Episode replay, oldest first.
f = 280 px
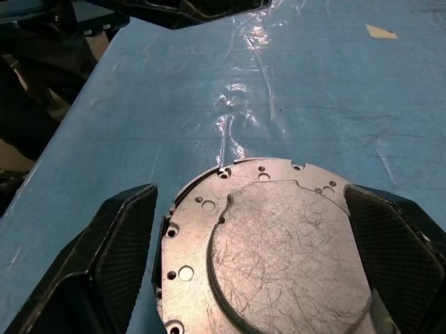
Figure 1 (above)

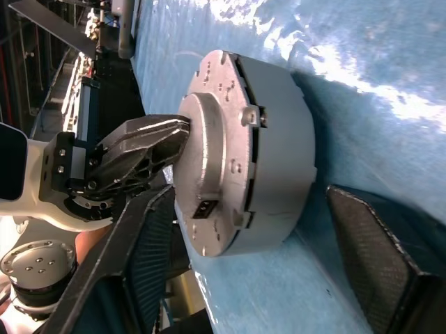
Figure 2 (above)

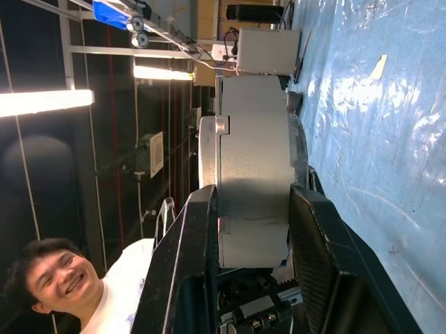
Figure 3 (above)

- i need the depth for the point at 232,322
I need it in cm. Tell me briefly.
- Roughly 14.0 cm from the viewpoint.
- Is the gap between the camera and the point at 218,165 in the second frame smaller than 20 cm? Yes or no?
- Yes.
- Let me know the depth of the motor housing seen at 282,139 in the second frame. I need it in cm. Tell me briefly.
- Close to 8.8 cm.
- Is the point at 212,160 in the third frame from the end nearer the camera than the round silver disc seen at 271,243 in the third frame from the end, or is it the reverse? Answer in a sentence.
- That's the round silver disc seen at 271,243 in the third frame from the end.
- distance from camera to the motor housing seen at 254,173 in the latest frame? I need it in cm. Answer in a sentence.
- It's 9.4 cm away.
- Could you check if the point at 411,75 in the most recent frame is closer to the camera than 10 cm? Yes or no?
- No.
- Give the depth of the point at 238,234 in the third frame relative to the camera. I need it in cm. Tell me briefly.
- Roughly 10.2 cm.
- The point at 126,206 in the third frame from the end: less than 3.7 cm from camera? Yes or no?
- No.
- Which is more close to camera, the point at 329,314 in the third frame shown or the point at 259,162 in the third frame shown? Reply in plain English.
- The point at 329,314 in the third frame shown, I think.
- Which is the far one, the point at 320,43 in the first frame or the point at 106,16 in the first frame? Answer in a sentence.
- The farther one is the point at 320,43 in the first frame.
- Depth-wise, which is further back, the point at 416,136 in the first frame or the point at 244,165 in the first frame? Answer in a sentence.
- The point at 416,136 in the first frame is further away.
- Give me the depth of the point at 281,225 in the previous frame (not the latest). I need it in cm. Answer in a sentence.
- It's 9.9 cm away.
